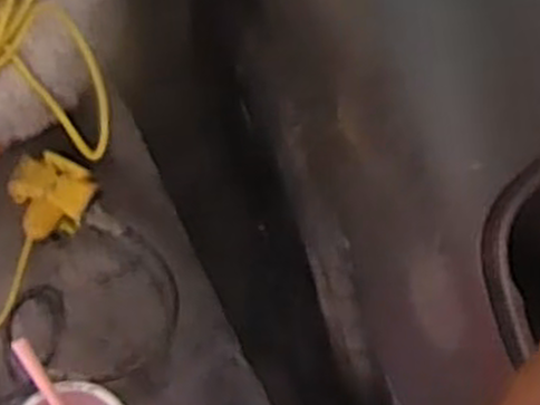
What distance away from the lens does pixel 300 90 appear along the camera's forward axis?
683mm

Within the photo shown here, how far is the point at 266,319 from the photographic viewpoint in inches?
54.57

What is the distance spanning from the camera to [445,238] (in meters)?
0.493

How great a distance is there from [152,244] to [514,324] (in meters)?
0.467

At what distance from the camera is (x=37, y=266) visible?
86.2 centimetres

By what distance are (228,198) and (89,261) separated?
18.66 inches

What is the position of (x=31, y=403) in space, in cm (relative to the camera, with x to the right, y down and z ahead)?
(-20.8, 17.5, 76.2)

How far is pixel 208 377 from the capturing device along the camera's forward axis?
0.853m

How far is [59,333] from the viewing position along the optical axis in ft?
2.799

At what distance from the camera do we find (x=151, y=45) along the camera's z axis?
1.767m

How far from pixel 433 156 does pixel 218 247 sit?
879 millimetres

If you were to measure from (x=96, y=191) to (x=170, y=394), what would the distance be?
0.209 metres

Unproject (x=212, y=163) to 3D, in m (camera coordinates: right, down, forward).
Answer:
(-0.084, -0.055, 1.313)

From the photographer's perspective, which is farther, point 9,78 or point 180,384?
point 180,384

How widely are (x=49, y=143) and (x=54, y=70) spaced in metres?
0.108

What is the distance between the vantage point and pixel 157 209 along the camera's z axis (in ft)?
2.945

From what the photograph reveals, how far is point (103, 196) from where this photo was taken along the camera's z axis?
873mm

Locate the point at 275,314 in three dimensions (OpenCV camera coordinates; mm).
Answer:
(7, 174, 1383)

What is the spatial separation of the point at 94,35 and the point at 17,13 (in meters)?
0.076
